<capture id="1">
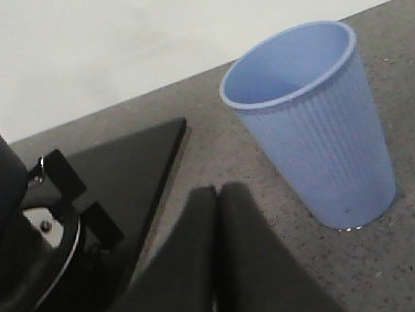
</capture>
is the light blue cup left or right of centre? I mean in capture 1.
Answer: Right
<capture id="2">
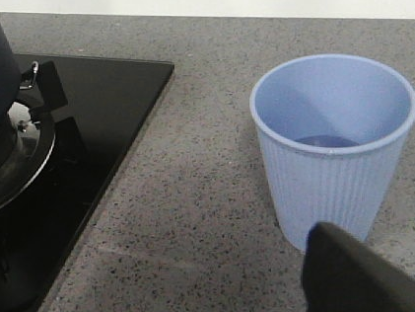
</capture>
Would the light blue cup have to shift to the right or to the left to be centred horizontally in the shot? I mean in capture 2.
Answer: Left
